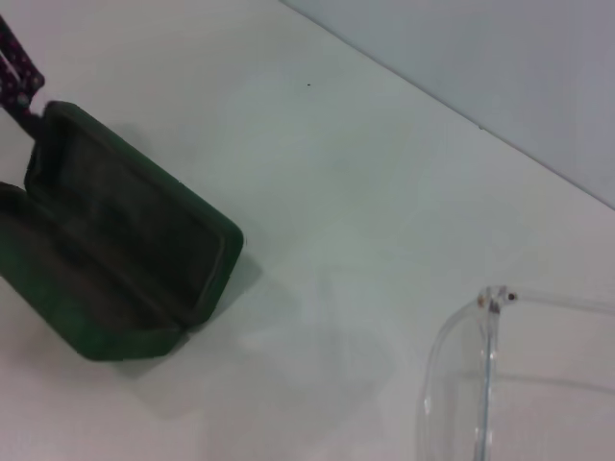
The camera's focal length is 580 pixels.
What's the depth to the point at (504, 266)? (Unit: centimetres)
About 37.6 cm from the camera.
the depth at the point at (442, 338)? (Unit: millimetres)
Approximately 334 mm.
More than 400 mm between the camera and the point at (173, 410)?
no
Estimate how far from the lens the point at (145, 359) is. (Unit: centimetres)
I'd estimate 30.8 cm.
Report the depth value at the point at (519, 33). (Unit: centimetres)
That's 39.9 cm.
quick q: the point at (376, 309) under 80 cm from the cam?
yes
